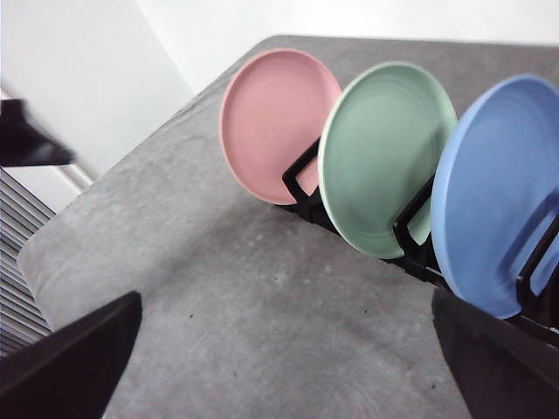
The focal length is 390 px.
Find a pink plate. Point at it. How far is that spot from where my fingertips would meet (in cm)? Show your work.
Where the fingertips would meet: pixel (289, 302), depth: about 12.3 cm
Pink plate: pixel (280, 98), depth: about 53.1 cm
Ahead = object depth - fingertip depth = 53.1 - 12.3 = 40.8 cm
Right of the fingertips: about -0.9 cm
Down from the fingertips: about -17.9 cm
Straight-line distance = sqrt(ahead^2 + right^2 + down^2) = sqrt(40.8^2 + (-0.9)^2 + (-17.9)^2) = 44.6 cm
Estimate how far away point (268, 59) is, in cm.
49.8
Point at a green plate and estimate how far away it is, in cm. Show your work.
Position in the image: (390, 122)
Edges: (344, 237), (414, 65)
Size in pixels = sqrt((414 - 344)^2 + (237 - 65)^2) = 186 px
Real size: about 18.6 cm
Depth = focal length * real size / size in pixels = 390 * 18.6 / 186 = 39.0 cm
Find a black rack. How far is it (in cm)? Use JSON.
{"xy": [538, 318], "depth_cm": 33.9}
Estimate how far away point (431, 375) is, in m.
0.36
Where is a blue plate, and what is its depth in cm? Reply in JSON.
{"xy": [495, 188], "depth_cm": 34.8}
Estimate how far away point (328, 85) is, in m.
0.54
